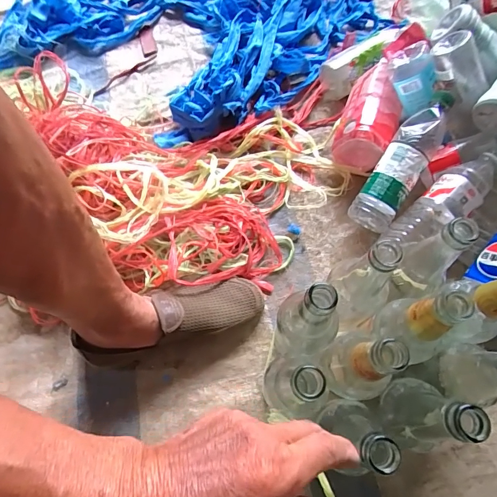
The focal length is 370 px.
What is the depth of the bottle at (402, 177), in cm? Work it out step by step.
Edges: (437, 108), (363, 226)
Actual size ≈ 21.2 cm
Size in pixels = √((437 - 363)² + (226 - 108)²) = 139 px
Distance from the camera = focal length · actual size / size in pixels = 370 · 21.2 / 139 = 56.4 cm
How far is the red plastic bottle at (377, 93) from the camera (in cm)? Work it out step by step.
Edges: (413, 23), (354, 173)
Actual size ≈ 27.2 cm
Size in pixels = √((413 - 354)² + (173 - 23)²) = 161 px
Distance from the camera = focal length · actual size / size in pixels = 370 · 27.2 / 161 = 62.5 cm
